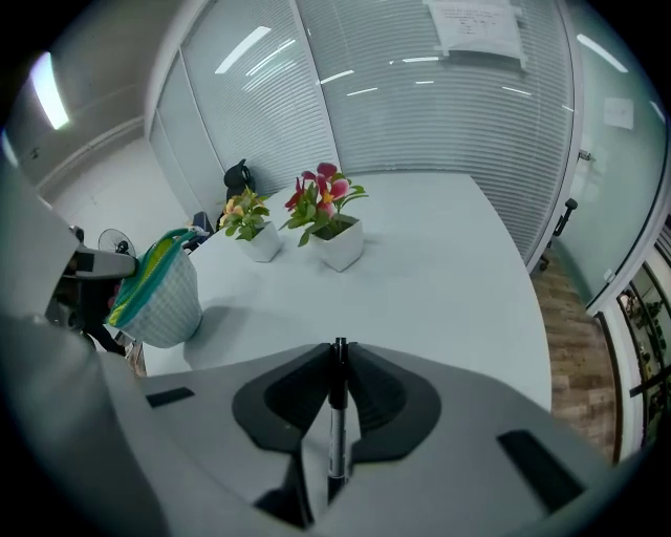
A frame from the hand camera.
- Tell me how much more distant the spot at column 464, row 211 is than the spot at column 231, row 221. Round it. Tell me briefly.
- That's about 2 in.
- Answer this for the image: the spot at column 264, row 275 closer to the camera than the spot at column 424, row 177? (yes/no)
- yes
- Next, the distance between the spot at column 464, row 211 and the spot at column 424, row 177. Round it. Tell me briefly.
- It comes to 12 in.
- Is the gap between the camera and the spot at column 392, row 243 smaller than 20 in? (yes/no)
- yes
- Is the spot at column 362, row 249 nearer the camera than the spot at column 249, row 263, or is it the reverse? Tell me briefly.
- Going with the spot at column 362, row 249.
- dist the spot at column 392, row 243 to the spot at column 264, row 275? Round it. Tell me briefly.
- Somewhere around 10 in.
